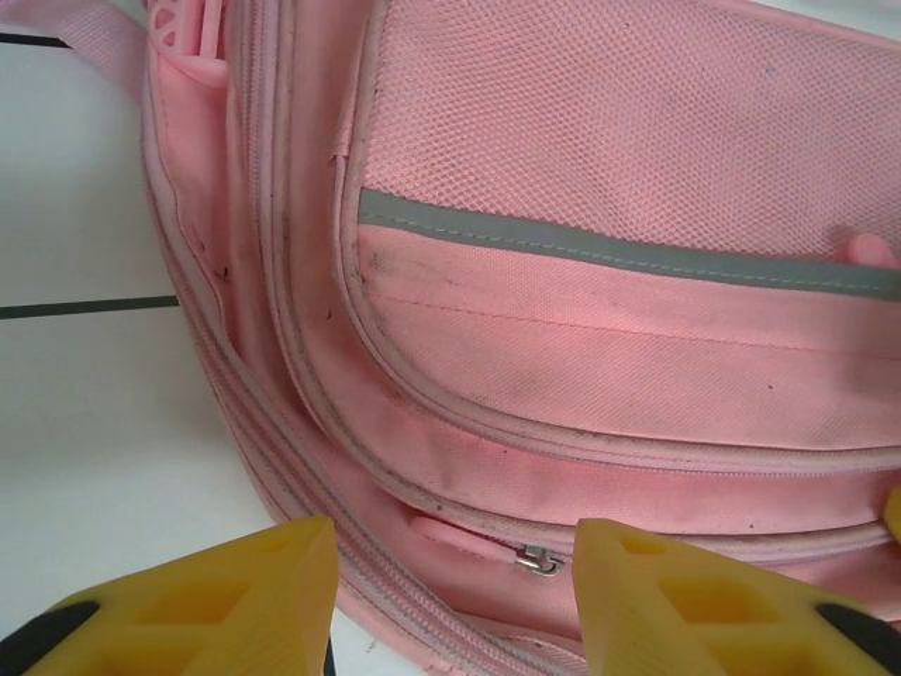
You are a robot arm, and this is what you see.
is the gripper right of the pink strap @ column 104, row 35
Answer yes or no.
Yes.
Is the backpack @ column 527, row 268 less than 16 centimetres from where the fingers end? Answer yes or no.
Yes.
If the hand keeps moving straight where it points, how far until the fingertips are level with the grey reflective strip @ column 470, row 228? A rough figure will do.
8 centimetres.
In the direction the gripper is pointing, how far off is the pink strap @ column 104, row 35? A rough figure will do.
15 centimetres.
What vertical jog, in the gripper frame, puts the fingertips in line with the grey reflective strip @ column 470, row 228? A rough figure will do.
Up by 3 centimetres.
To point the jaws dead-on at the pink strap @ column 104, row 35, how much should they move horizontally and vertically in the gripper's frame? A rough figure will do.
Left by 12 centimetres; up by 8 centimetres.
